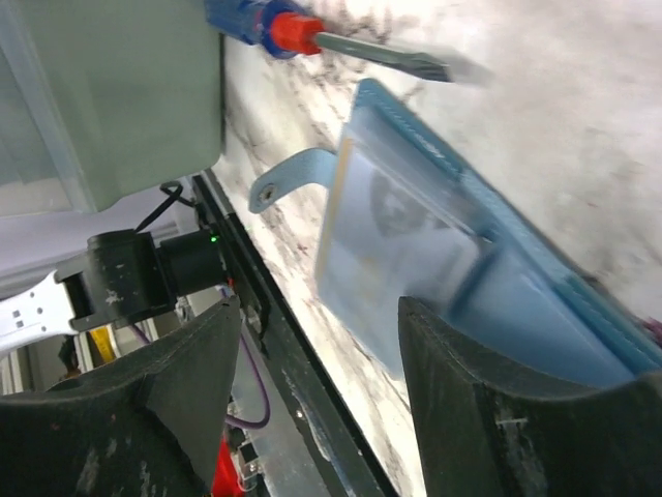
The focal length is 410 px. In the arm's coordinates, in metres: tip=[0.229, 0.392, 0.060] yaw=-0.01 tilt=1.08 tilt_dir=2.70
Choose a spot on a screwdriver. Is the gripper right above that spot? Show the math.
Screwdriver: at (276, 25)
Going straight down, the gripper lands at: (375, 284)
Error right in the picture ≈ -0.069 m
Error up in the picture ≈ 0.091 m
Picture right, in the arm's axes = (cos(yaw), sin(yaw)) = (cos(-0.01), sin(-0.01)) = (1.000, -0.010)
Picture up, in the arm's axes = (-sin(yaw), cos(yaw)) = (0.010, 1.000)
Move = error right * picture right + error up * picture up = -0.069 * (1.000, -0.010) + 0.091 * (0.010, 1.000) = (-0.068, 0.092) m
Goal = tip + move = (0.229, 0.392) + (-0.068, 0.092) = (0.161, 0.484) m
Length of the move = sqrt((-0.068)^2 + 0.092^2) = 0.114 m
Lined up (within 0.02 m)? 0.114 >= 0.02, so no
